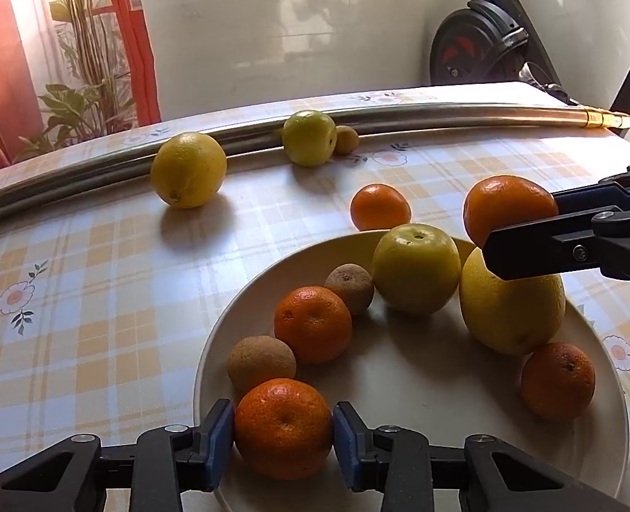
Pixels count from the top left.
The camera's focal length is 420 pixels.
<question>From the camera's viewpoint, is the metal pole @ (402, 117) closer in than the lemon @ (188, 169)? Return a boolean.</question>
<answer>False</answer>
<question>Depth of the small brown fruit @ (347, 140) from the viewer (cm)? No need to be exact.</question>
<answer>36 cm</answer>
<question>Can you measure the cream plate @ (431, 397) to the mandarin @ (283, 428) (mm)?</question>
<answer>86 mm</answer>
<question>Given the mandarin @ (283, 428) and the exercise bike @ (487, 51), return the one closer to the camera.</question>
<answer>The mandarin</answer>
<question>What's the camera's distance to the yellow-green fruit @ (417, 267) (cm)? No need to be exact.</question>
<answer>20 cm</answer>
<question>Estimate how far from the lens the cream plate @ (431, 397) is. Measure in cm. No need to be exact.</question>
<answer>19 cm</answer>
